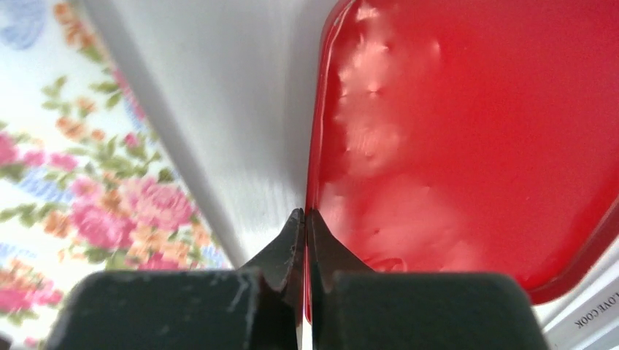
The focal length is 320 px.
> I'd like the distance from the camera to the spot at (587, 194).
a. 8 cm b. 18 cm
b
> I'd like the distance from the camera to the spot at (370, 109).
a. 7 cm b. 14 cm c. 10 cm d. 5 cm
b
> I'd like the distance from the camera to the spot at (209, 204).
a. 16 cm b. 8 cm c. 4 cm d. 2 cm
a
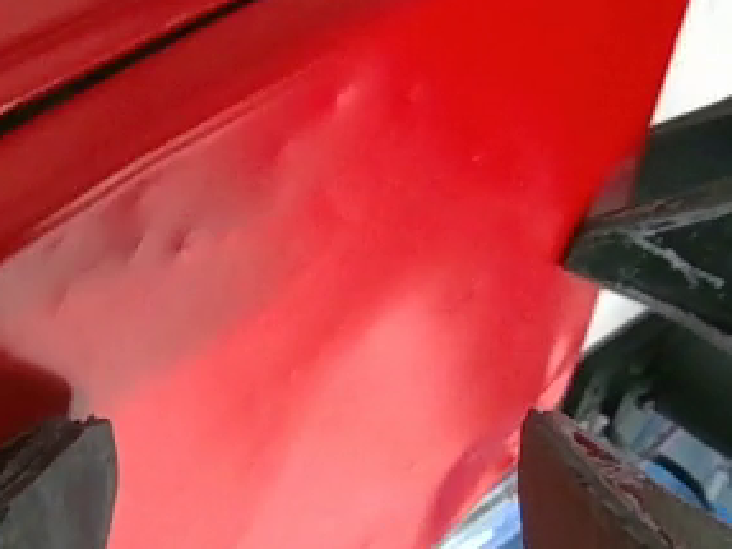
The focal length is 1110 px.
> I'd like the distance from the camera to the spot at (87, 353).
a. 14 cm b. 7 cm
a
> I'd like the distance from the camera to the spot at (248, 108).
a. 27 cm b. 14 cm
b
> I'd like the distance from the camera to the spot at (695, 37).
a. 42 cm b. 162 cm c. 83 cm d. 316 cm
a
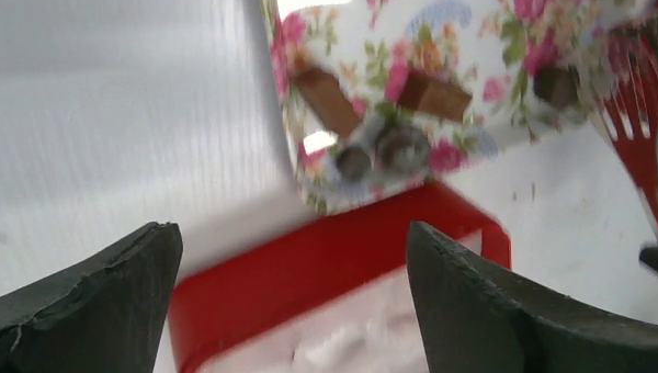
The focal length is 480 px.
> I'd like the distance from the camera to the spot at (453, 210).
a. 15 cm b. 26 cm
b
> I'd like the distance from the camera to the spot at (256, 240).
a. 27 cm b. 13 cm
a
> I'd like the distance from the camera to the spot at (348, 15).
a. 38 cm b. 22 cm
b
